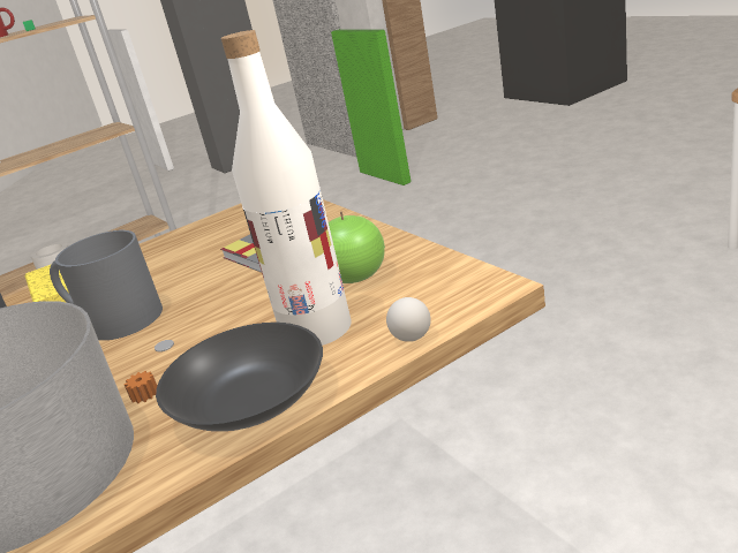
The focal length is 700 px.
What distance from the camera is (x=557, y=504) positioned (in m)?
1.344

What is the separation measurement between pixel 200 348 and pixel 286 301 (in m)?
0.096

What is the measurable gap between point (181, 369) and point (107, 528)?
0.167m

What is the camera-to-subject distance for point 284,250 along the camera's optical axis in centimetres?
65.3

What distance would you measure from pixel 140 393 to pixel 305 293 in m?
0.185

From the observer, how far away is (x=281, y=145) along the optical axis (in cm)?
62.1

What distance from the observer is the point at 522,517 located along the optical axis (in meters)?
1.330

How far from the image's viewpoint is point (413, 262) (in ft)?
2.720

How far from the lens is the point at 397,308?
2.166ft

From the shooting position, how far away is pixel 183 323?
2.634ft

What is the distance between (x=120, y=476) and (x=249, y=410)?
11.9 centimetres

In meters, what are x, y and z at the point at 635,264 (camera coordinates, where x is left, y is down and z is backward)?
(-0.790, -0.036, -2.077)

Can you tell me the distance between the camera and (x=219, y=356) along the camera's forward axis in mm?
684

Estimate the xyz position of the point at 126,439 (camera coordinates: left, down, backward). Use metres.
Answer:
(0.210, 0.141, -0.604)

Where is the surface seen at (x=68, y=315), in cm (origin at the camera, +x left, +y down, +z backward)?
(27.3, 3.5, -63.4)

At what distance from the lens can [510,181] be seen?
2845 mm
